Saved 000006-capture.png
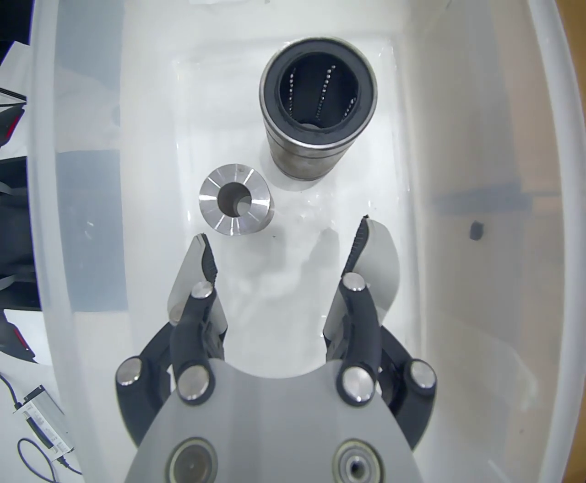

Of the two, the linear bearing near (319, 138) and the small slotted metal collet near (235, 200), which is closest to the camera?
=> The linear bearing.
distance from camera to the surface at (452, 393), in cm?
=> 13.3 cm.
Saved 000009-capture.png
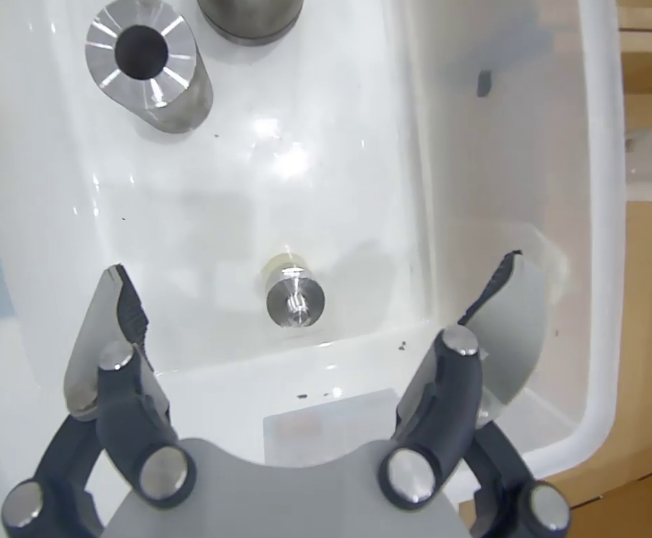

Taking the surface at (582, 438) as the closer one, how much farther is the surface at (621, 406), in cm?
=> 13.6 cm.
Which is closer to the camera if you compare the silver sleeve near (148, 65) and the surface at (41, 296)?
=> The silver sleeve near (148, 65).
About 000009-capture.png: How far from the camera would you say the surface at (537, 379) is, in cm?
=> 13.2 cm.
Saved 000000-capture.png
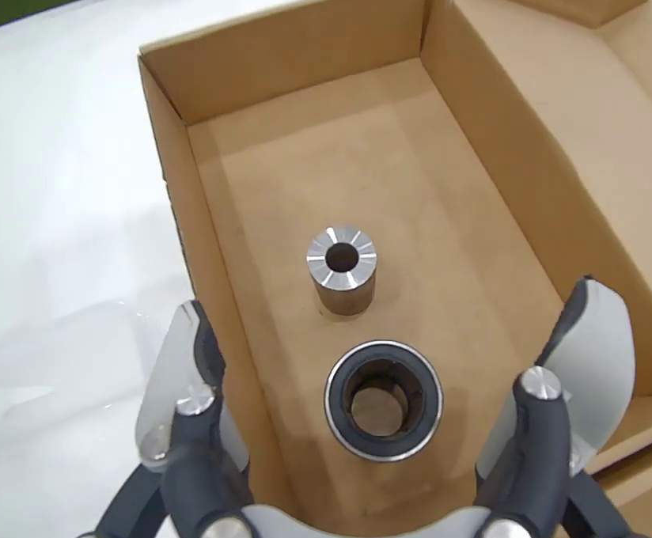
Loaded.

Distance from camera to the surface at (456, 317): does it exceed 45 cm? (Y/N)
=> N.
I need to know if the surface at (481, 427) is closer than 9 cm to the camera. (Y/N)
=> N.
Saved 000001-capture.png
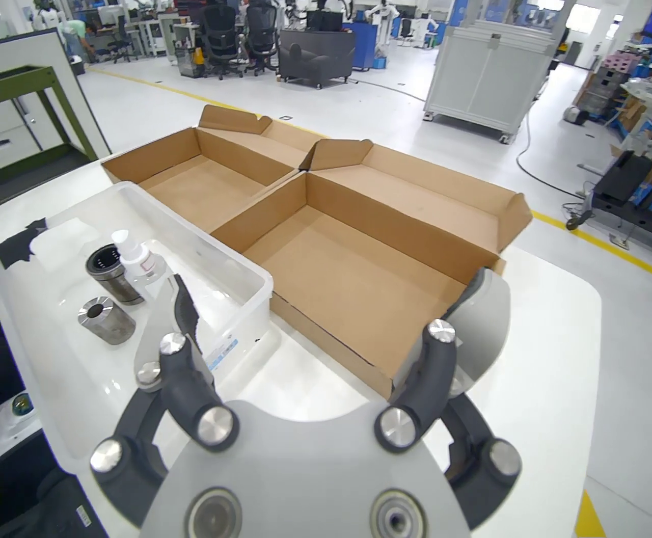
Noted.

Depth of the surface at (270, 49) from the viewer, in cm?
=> 321.2 cm.
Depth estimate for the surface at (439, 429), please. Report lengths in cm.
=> 23.3 cm.
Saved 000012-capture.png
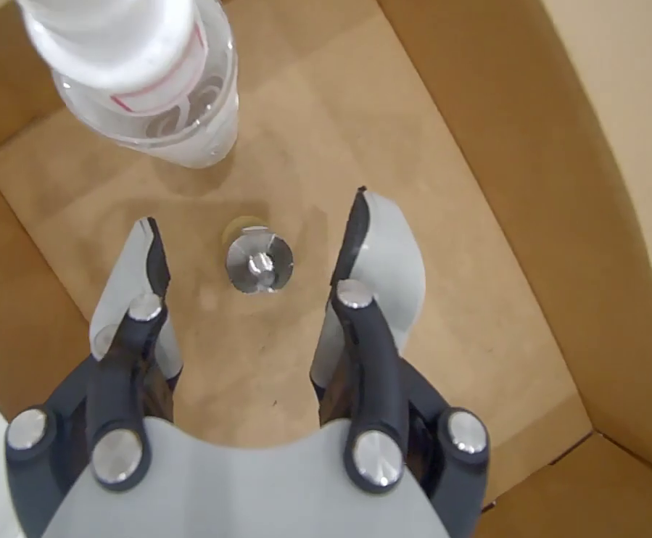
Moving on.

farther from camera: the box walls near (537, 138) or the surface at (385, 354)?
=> The box walls near (537, 138).
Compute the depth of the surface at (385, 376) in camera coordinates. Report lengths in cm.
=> 7.7 cm.
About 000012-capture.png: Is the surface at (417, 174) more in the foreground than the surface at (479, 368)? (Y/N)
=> Y.
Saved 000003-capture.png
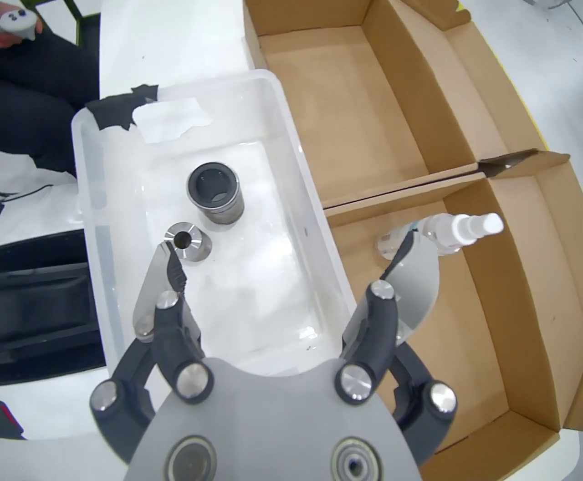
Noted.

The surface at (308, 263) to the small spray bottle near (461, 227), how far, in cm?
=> 15.7 cm.
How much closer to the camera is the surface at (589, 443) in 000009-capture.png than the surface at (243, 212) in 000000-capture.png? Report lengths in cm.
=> 16.1 cm.
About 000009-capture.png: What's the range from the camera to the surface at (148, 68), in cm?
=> 10.8 cm.
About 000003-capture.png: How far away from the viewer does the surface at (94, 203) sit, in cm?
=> 18.2 cm.
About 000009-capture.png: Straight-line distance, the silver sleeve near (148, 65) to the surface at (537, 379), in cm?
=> 18.8 cm.
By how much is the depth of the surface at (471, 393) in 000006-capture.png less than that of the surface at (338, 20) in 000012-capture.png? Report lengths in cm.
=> 3.4 cm.
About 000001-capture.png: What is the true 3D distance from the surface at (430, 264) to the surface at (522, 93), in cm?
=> 239.9 cm.
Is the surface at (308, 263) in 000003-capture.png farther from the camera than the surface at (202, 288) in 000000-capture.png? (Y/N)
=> Y.
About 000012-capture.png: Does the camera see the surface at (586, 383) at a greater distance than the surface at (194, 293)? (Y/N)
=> Y.
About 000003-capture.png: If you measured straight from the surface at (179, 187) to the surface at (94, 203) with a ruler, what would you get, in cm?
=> 10.6 cm.
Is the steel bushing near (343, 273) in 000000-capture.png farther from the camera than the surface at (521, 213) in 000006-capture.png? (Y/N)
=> Y.
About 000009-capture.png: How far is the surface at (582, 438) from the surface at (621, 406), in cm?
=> 19.7 cm.
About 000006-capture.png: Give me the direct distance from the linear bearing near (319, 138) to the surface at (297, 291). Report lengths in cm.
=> 11.2 cm.
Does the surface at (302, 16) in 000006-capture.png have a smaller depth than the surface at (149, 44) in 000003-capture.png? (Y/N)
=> Y.
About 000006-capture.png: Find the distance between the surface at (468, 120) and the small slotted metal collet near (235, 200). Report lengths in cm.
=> 12.9 cm.
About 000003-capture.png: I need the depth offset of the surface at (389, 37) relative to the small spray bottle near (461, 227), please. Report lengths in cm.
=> 13.9 cm.
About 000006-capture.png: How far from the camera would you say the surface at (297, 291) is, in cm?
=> 16.6 cm.
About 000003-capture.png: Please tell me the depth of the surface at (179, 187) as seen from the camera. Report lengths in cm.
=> 27.9 cm.
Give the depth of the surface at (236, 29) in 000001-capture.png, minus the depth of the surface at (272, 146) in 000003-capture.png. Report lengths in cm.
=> 279.3 cm.
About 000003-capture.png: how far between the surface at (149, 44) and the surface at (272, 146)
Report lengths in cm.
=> 27.1 cm.
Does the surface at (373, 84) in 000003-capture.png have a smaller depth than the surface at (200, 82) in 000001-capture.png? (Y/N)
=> Y.
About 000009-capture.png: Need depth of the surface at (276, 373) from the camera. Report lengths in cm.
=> 19.5 cm.
